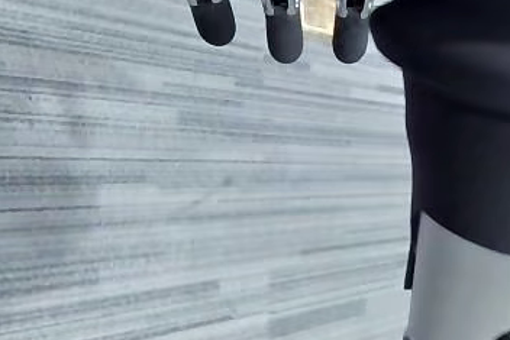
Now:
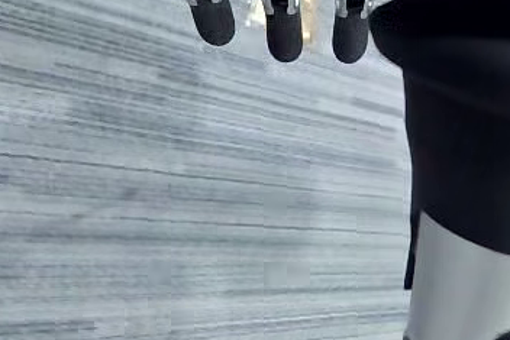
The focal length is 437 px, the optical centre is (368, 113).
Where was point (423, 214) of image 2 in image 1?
on the gripper
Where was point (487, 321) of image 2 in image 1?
on the gripper
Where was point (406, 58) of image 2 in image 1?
on the gripper
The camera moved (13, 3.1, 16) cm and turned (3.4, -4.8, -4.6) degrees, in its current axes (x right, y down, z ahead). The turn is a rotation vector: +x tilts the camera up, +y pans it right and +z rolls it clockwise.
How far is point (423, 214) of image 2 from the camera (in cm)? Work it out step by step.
In image 1: it moves with the camera, so can't triangulate
Depth ≈ 7.3 cm
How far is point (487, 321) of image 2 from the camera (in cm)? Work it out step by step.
In image 1: it moves with the camera, so can't triangulate
Depth ≈ 7.0 cm
